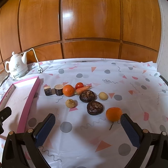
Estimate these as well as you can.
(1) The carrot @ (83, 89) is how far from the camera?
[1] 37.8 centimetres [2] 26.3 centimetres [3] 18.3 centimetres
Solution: [2]
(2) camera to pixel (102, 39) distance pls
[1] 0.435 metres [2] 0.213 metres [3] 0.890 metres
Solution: [1]
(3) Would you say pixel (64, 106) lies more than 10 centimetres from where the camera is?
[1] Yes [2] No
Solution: [1]
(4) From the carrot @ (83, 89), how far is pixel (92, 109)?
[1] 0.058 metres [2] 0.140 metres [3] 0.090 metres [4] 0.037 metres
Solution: [3]
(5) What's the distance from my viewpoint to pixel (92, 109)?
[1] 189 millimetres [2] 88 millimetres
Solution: [1]
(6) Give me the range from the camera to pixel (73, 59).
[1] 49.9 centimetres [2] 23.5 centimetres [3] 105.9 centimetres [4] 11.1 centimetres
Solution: [1]
